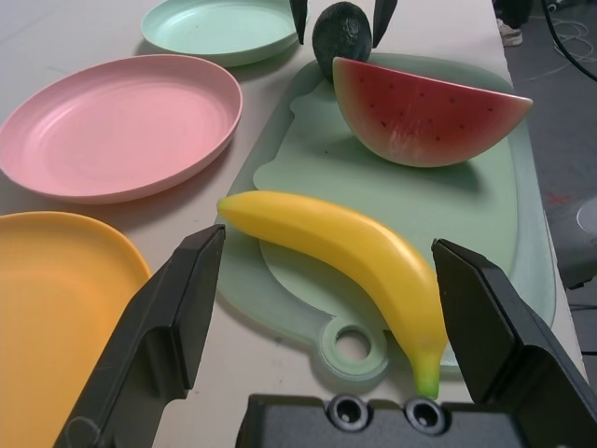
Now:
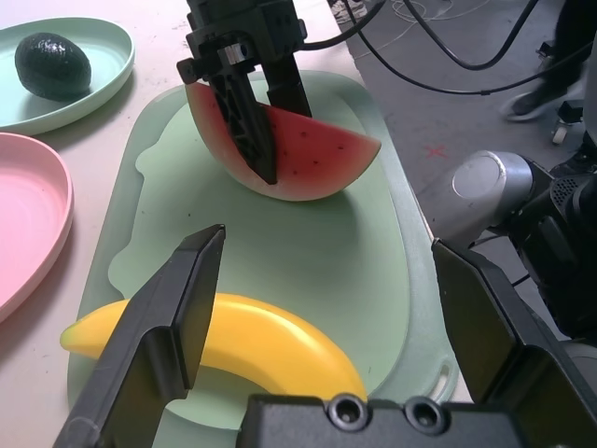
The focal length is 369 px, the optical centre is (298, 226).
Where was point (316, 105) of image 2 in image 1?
hidden
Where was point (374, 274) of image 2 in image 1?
[481, 237]
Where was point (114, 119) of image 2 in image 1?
[278, 69]
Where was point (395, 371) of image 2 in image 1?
hidden
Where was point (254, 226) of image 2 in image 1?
[379, 173]
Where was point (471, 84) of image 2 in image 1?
out of view
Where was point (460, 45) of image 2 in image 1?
out of view
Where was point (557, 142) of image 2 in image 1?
out of view
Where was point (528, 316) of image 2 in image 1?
on the gripper
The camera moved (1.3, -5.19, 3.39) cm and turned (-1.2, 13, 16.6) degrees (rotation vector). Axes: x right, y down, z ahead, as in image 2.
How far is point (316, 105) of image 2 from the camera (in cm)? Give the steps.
Same point in image 1: hidden, so can't triangulate
Estimated depth: about 33.4 cm
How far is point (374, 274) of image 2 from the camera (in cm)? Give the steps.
Same point in image 1: (481, 237)
Lens distortion: small
Corrected for the turn = (481, 237) rotated by (1.2, -13, -16.6) degrees = (382, 192)
Parallax in y = 192 - 274 = -82 px
Pixels from centre = 192 - 226 = -34 px
Depth = (focal length * move down - pixels from centre * move ahead) / parallax = (369 * (-5.19) - (-34) * 3.39) / (-82) = (-1915.11 - (-115.26)) / (-82) = -1799.85 / (-82) = 21.9 cm
